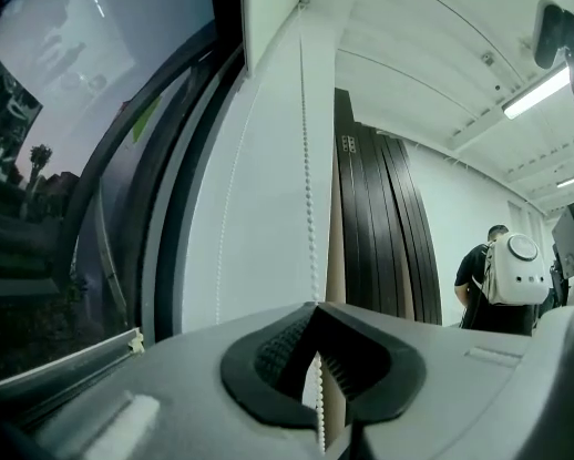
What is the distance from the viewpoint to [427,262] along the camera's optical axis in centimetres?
45.3

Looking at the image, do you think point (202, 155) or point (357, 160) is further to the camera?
point (357, 160)

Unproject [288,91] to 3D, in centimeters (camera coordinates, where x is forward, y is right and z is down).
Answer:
(34.7, -0.6, -34.8)

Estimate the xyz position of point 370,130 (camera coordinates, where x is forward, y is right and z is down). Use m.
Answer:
(0.535, 0.316, -0.392)

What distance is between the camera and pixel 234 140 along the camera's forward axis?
1.038 feet

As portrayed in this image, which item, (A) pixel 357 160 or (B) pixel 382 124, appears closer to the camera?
(A) pixel 357 160

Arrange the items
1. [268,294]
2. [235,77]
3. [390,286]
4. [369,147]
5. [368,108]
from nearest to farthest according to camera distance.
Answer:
[268,294] → [235,77] → [390,286] → [369,147] → [368,108]

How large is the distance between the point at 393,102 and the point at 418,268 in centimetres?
181.2

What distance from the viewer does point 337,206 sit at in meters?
0.356

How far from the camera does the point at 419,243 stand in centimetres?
46.4

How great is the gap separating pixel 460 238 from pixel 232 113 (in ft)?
7.969

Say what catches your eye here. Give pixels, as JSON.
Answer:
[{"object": "chain", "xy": [308, 197]}]

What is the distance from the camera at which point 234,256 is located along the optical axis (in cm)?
27.6

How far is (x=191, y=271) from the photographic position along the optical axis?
0.891ft

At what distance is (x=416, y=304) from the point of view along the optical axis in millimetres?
426

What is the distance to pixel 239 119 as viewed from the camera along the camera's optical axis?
326 millimetres

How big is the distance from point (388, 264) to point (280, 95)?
55.7 centimetres

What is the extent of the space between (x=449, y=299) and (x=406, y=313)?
162.1cm
